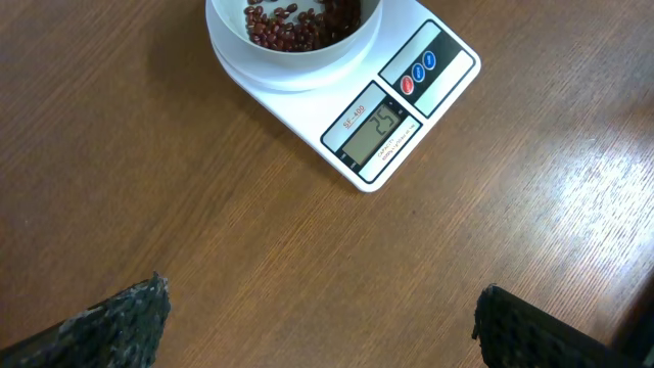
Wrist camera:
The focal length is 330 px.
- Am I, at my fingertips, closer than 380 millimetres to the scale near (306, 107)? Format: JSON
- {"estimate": true}
